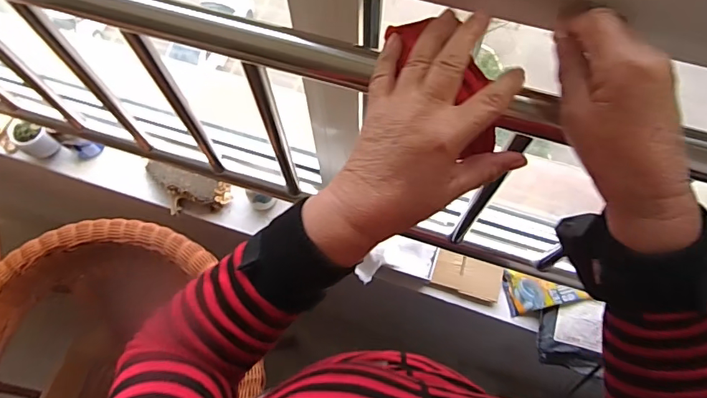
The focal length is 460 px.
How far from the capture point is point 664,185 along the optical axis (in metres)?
0.284

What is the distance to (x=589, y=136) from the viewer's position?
0.296 metres

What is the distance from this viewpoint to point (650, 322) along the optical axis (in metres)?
0.316

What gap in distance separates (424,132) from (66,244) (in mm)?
820

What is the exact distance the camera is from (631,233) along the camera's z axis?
301 millimetres

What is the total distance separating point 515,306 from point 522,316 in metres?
0.020

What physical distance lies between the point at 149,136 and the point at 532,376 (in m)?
1.192

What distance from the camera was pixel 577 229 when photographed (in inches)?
14.78

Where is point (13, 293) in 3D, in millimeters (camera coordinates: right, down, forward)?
(-642, 177, 881)

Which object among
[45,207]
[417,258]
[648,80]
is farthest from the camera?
[45,207]

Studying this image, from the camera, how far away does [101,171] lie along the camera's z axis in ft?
3.177

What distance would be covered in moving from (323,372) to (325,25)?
0.318 m

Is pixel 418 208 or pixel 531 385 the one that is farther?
pixel 531 385

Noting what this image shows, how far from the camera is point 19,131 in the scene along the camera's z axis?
0.920 meters

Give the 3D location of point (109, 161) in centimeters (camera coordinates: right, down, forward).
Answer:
(-51.5, -8.0, 97.6)

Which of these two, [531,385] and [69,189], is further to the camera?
[69,189]

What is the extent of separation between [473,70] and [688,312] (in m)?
0.213

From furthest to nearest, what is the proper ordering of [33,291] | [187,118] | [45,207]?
[45,207], [33,291], [187,118]

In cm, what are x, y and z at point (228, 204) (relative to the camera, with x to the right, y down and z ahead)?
(-24.5, 1.0, 91.2)

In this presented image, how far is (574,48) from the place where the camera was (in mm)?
315

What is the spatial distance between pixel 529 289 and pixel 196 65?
0.750m

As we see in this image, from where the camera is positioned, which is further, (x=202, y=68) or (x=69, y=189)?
(x=69, y=189)

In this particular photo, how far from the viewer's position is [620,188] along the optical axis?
29.6 centimetres
